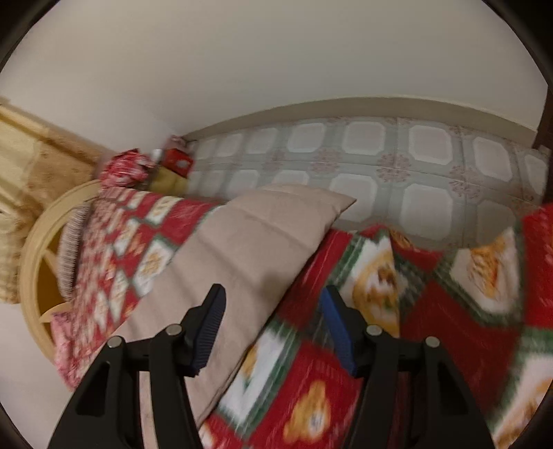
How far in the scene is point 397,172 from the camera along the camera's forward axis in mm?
687

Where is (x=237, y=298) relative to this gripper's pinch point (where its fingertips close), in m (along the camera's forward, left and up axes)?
(0.041, 0.029, -0.016)

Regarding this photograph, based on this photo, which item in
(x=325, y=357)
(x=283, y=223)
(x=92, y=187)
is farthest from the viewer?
(x=92, y=187)

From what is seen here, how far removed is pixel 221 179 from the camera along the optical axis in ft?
4.116

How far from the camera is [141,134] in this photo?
52.55 inches

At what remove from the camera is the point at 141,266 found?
30.8cm

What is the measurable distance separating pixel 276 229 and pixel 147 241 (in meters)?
0.264

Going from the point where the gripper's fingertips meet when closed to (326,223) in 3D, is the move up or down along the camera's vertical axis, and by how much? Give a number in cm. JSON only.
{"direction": "up", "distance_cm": 4.6}

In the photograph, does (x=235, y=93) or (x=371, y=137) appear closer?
(x=371, y=137)

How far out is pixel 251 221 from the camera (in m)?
0.203

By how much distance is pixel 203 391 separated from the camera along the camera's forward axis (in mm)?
150

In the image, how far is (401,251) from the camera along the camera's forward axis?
139 millimetres

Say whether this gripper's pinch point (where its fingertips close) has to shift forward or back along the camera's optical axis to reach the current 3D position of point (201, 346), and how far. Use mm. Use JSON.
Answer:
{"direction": "back", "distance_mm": 56}

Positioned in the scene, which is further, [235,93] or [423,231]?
[235,93]

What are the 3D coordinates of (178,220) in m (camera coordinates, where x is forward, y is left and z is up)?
(0.300, 0.139, 0.023)

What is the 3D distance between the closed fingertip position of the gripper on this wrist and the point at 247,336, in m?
0.054

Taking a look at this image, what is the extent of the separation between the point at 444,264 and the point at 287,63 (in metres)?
0.897

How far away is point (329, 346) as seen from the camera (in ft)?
0.404

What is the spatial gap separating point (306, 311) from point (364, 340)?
0.249 feet

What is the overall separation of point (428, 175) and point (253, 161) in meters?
0.886

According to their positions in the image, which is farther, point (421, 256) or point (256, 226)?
point (256, 226)

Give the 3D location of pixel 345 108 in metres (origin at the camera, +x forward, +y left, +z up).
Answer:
(0.823, -0.350, 0.596)

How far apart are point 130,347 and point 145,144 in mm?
1823

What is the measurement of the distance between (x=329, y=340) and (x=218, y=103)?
131.1cm

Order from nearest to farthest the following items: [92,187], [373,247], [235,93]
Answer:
[373,247] → [235,93] → [92,187]

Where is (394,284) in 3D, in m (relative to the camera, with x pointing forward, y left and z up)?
(0.120, -0.082, -0.032)

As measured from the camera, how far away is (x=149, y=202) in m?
0.398
